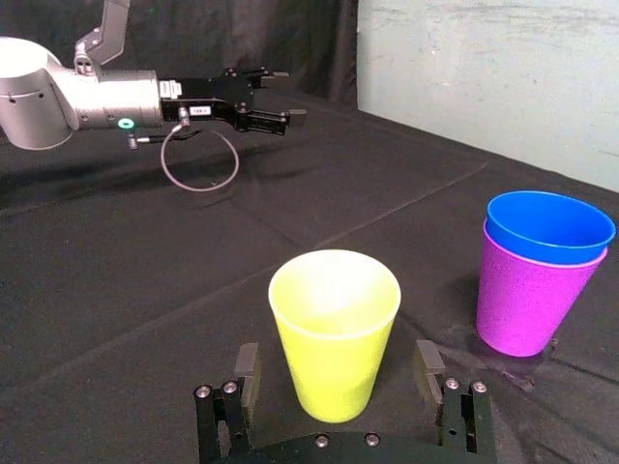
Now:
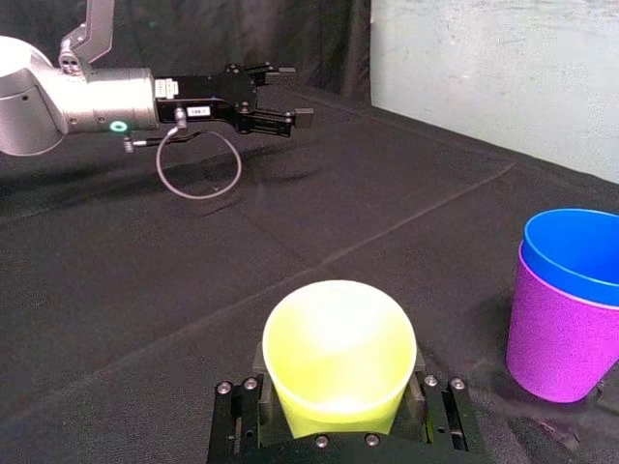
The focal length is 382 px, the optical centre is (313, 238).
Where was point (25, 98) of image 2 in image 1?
[41, 95]
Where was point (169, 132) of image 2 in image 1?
[173, 130]
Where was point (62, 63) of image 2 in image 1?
[76, 64]
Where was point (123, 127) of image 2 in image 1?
[130, 124]
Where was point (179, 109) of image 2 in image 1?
[182, 108]
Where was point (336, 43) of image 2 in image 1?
[323, 51]
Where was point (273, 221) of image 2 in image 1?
[268, 212]
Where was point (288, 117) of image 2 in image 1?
[283, 117]
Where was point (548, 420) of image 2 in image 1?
[510, 370]
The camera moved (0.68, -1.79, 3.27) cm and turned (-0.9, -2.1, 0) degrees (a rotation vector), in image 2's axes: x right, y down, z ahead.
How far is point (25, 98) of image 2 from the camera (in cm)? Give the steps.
Same point in image 1: (41, 95)
Lens distortion: small
Without the rotation = (41, 95) rotated by (0.9, 2.1, 0) degrees = (60, 92)
Shift in x = 60 - 25 = 35 px
Pixels from centre = 60 - 313 = -253 px
Depth = (focal length * move right - pixels from centre * move ahead) / shift = (382 * 0.68 - (-253) * 3.27) / 35 = (259.76 - (-827.31)) / 35 = 1087.07 / 35 = 31.1 cm
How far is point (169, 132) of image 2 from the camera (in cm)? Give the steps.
Same point in image 1: (173, 130)
Lens distortion: small
Without the rotation = (173, 130) rotated by (0.9, 2.1, 0) degrees = (188, 125)
Shift in x = 188 - 169 = 19 px
Pixels from centre = 188 - 313 = -125 px
Depth = (focal length * move right - pixels from centre * move ahead) / shift = (382 * 0.68 - (-125) * 3.27) / 19 = (259.76 - (-408.75)) / 19 = 668.51 / 19 = 35.2 cm
